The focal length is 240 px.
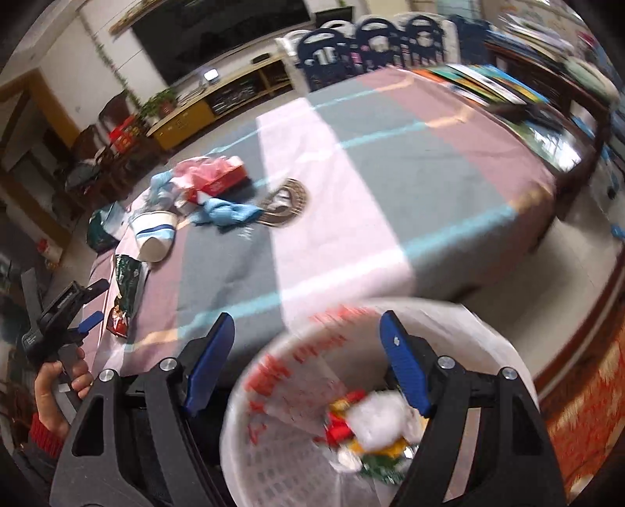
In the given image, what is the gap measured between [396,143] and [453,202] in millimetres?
138

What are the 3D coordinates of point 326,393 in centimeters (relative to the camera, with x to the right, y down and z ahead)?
(2.0, 17.3, 25.9)

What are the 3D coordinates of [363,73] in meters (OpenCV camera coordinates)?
(0.351, -1.173, 1.218)

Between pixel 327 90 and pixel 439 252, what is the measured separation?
1.722ft

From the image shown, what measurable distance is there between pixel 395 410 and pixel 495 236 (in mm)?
230

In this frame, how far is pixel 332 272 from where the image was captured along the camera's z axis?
0.240 meters

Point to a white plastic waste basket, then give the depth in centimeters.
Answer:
(274, 449), 19.8 centimeters

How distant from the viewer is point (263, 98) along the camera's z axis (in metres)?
1.985

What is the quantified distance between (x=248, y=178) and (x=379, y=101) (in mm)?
305

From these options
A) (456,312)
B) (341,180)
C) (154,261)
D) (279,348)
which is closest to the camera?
(456,312)

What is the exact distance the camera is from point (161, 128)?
1762 millimetres

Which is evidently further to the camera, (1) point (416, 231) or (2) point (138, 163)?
(2) point (138, 163)

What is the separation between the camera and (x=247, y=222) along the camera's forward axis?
32.3 cm

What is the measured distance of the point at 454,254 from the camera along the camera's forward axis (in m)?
0.214

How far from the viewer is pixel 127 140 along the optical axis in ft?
5.491

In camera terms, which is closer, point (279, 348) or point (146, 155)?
point (279, 348)

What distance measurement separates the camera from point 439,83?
1.214 feet

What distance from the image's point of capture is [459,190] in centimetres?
23.9
